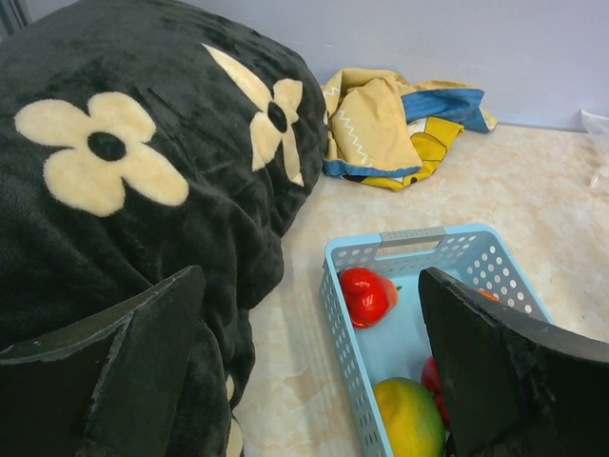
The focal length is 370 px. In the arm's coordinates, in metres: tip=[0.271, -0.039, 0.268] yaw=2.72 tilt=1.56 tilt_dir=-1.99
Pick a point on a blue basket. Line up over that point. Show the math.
Blue basket: pixel (390, 349)
Going straight down, the gripper lands at: (267, 422)
Error right in the picture ≈ 0.127 m
Error up in the picture ≈ 0.078 m
Picture right, in the arm's axes = (cos(yaw), sin(yaw)) = (cos(2.72), sin(2.72)) = (-0.912, 0.409)
Picture up, in the arm's axes = (-sin(yaw), cos(yaw)) = (-0.409, -0.912)
Move = error right * picture right + error up * picture up = 0.127 * (-0.912, 0.409) + 0.078 * (-0.409, -0.912) = (-0.148, -0.019) m
New position = tip + move = (0.271, -0.039) + (-0.148, -0.019) = (0.123, -0.058) m
Distance to move = sqrt((-0.148)^2 + (-0.019)^2) = 0.149 m
Lined up already (within 0.02 m)? 0.149 >= 0.02, so no
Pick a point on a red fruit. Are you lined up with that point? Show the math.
Red fruit: pixel (371, 295)
Going straight down, the gripper lands at: (267, 422)
Error right in the picture ≈ 0.093 m
Error up in the picture ≈ 0.111 m
Picture right, in the arm's axes = (cos(yaw), sin(yaw)) = (cos(2.72), sin(2.72)) = (-0.912, 0.409)
Picture up, in the arm's axes = (-sin(yaw), cos(yaw)) = (-0.409, -0.912)
Move = error right * picture right + error up * picture up = 0.093 * (-0.912, 0.409) + 0.111 * (-0.409, -0.912) = (-0.130, -0.063) m
New position = tip + move = (0.271, -0.039) + (-0.130, -0.063) = (0.141, -0.102) m
Distance to move = sqrt((-0.130)^2 + (-0.063)^2) = 0.144 m
Lined up (within 0.02 m)? 0.144 >= 0.02, so no
